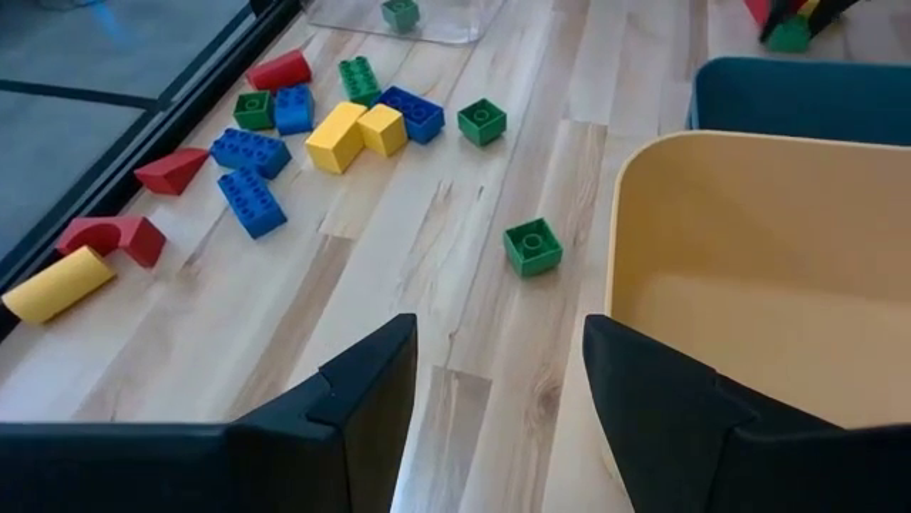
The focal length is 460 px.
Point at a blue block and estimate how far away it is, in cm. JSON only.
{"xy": [422, 113], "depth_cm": 41.9}
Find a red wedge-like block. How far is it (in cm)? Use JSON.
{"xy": [165, 175], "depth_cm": 39.5}
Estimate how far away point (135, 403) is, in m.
0.300
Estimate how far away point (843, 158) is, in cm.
22.9
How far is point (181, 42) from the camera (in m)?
2.228
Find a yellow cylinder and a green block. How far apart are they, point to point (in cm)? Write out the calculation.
Yellow cylinder: at (54, 289), depth ≈ 33.1 cm
Green block: at (530, 241), depth ≈ 33.1 cm
Gap in the image plane ≈ 34.7 cm
Depth gap = 33.1 − 33.1 = 0.0 cm
Total distance = √(gap in the image plane² + depth gap²) = √(34.7² + 0.0²) = 34.7 cm
